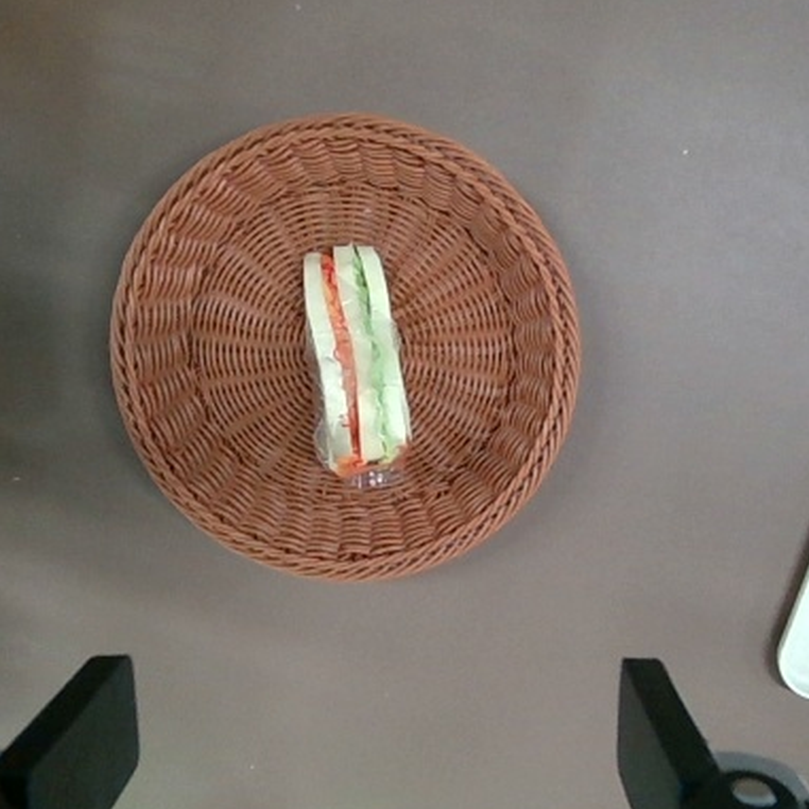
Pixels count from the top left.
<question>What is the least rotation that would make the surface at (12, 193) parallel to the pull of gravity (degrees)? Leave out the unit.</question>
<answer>90</answer>
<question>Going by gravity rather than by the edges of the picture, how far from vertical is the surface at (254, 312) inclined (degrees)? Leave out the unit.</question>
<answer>89</answer>
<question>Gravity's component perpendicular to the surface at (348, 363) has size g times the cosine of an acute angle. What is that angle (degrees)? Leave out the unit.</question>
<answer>26</answer>
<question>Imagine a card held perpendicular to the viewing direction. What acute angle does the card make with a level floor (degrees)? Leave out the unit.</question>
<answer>12</answer>
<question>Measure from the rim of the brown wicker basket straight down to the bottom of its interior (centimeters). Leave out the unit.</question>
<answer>4.6</answer>
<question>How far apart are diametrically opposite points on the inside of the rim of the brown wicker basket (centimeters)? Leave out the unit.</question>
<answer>27.4</answer>
